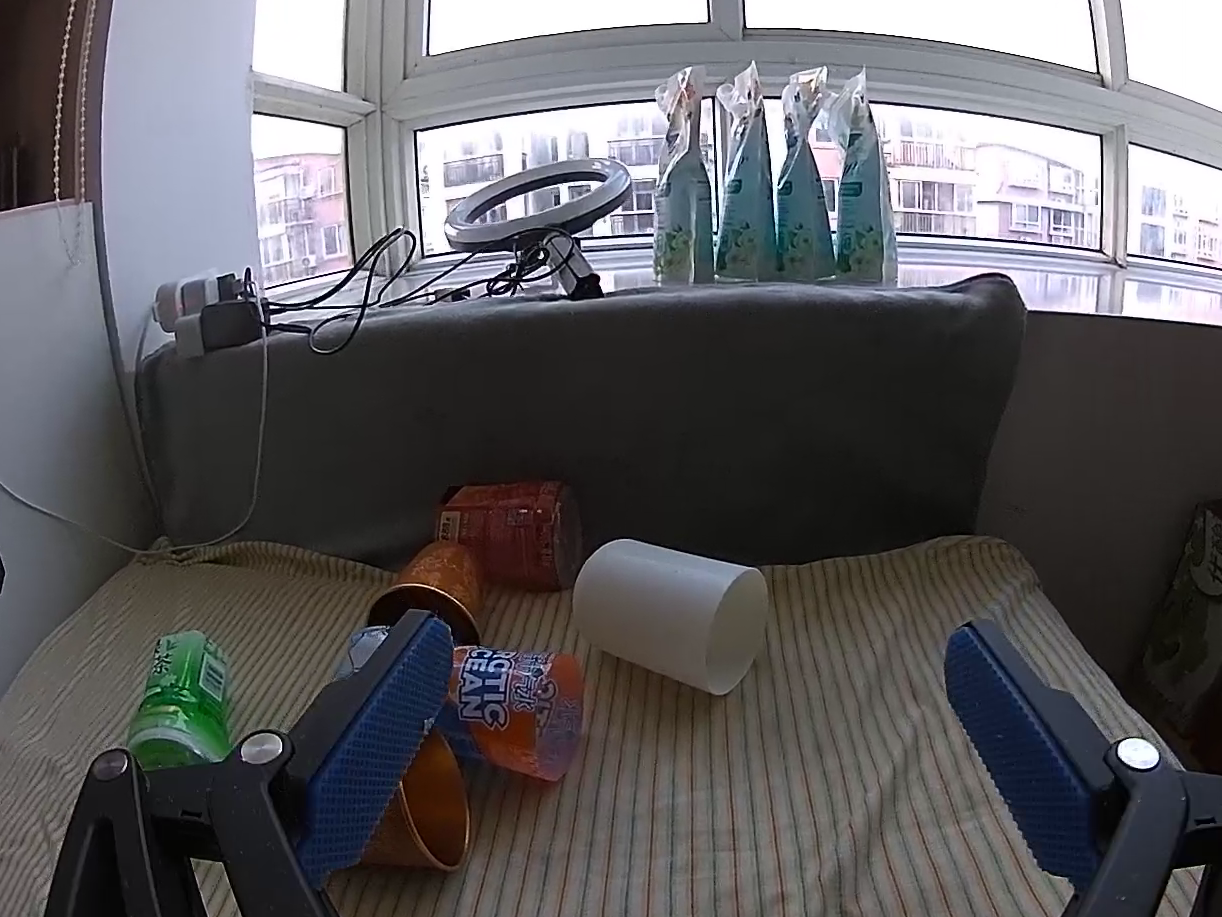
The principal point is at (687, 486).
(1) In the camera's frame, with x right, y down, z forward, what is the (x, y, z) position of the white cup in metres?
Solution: (-0.004, 0.086, 0.307)
